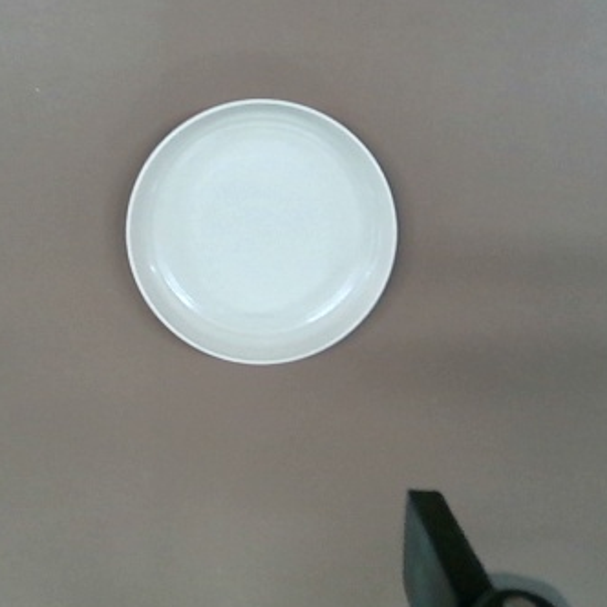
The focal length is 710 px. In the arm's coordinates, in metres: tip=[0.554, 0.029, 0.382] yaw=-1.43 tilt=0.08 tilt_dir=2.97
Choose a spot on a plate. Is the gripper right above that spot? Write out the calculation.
Plate: at (264, 209)
Where the gripper would land: (242, 231)
Gap right in the image ≈ 0.017 m
Gap up in the image ≈ 0.016 m
Image right, in the arm's axes = (cos(yaw), sin(yaw)) = (cos(-1.43), sin(-1.43)) = (0.140, -0.990)
Image up, in the arm's axes = (-sin(yaw), cos(yaw)) = (0.990, 0.140)
Move = gap right × image right + gap up × image up = 0.017 × (0.140, -0.990) + 0.016 × (0.990, 0.140) = (0.018, -0.015) m
New position = tip + move = (0.554, 0.029) + (0.018, -0.015) = (0.572, 0.014) m
Length of the move = √(0.018² + (-0.015)²) = 0.023 m
Lined up (within 0.02 m)? 0.023 ≥ 0.02, so no
